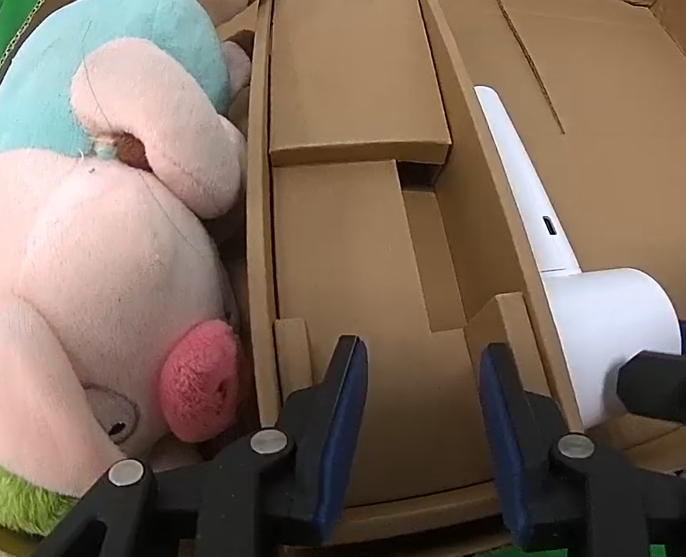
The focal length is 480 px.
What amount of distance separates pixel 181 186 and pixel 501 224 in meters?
0.090

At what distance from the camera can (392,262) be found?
14.0cm

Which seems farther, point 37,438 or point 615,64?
point 615,64

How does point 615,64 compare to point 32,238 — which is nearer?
point 32,238

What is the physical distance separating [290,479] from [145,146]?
0.085 meters

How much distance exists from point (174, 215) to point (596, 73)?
28.6cm

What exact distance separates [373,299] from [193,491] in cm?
7.5

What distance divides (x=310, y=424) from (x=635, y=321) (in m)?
0.108

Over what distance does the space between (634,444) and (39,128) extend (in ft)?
0.757

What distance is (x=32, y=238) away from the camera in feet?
0.306

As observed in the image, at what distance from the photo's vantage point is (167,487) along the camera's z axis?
0.257 feet

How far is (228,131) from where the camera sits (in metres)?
0.130

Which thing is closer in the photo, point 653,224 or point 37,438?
point 37,438

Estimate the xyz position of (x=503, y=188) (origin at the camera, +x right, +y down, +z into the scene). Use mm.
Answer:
(48, -27, 135)

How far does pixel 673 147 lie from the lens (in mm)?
237

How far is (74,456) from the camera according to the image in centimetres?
8.0

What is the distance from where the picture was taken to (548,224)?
16.5 centimetres

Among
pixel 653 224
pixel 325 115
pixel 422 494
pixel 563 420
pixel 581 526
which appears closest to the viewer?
pixel 581 526

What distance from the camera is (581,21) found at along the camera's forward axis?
294 mm

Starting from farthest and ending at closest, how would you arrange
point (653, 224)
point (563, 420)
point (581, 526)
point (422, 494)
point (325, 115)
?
point (653, 224) > point (325, 115) > point (422, 494) > point (563, 420) > point (581, 526)

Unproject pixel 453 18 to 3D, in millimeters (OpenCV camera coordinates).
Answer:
(71, -176, 283)

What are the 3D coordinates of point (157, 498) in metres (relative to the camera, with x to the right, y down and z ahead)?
(-0.035, 0.040, 0.076)

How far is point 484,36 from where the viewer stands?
27.6cm
